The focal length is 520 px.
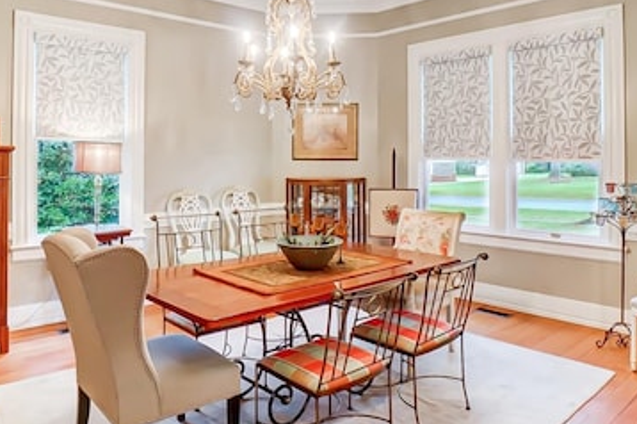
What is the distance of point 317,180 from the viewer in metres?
5.33

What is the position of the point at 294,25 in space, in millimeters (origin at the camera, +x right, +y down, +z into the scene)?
(-138, -1078, 2911)

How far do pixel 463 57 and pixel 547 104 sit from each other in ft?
2.99

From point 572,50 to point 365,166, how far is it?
2.27m

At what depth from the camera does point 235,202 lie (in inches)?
209

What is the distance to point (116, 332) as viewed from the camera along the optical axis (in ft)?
6.52

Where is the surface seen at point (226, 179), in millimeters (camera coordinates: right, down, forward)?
(-932, -353, 5317)

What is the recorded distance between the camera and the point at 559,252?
435cm

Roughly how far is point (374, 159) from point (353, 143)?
0.93ft

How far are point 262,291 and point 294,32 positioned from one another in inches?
57.6

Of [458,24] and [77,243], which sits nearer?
[77,243]

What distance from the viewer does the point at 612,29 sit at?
386cm

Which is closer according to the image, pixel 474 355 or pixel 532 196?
pixel 474 355

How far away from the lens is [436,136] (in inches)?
199

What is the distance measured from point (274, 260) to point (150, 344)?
896 millimetres

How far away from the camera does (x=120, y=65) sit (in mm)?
4504

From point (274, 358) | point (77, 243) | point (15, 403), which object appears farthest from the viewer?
point (15, 403)

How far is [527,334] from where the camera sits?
4117 millimetres

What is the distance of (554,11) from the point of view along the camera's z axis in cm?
416

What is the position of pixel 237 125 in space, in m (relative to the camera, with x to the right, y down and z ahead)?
(-0.84, -0.91, 5.35)

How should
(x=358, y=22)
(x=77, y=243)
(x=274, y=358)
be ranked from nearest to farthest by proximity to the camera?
(x=77, y=243), (x=274, y=358), (x=358, y=22)

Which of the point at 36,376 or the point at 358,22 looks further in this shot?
the point at 358,22

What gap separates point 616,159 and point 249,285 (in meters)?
3.04
